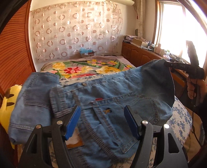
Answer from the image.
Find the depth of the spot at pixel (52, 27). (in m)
approximately 1.145 m
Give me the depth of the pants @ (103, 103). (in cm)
approximately 21.5 cm
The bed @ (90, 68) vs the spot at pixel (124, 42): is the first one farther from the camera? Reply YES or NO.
NO
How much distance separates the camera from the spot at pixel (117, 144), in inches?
approximately 5.2 in
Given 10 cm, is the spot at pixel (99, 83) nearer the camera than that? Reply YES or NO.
NO
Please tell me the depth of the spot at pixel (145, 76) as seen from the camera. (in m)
approximately 0.346 m
